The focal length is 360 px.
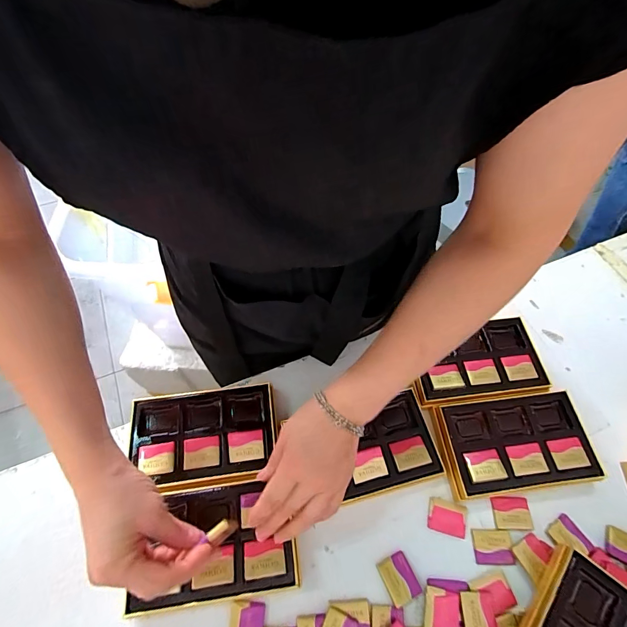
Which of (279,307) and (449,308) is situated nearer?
(449,308)

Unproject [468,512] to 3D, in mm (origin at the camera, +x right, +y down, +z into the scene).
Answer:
(173, 223, 408)

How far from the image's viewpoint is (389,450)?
413 mm

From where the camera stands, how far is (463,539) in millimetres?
397

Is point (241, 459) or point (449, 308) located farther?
point (241, 459)

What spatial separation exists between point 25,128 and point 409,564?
0.47m

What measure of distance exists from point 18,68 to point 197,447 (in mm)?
371

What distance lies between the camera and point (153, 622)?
0.36 m

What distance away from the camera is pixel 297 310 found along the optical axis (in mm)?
349

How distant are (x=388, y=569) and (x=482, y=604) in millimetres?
96

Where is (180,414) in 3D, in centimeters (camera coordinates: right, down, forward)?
(-15.7, 12.0, 43.2)

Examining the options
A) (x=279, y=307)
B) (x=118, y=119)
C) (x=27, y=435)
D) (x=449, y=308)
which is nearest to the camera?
(x=118, y=119)

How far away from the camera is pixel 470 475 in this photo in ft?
1.31

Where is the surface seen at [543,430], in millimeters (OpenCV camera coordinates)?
(271, 138, 428)

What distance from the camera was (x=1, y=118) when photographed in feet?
0.47

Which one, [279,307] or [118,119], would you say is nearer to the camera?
[118,119]

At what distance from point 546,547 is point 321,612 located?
0.25 meters

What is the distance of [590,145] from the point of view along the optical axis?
0.19 m

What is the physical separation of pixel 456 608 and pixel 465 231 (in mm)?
368

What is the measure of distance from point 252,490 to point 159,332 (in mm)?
631

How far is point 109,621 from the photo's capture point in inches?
14.17

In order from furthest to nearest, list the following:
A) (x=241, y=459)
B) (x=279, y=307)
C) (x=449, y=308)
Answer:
1. (x=241, y=459)
2. (x=279, y=307)
3. (x=449, y=308)

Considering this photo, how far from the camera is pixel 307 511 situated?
0.33 m
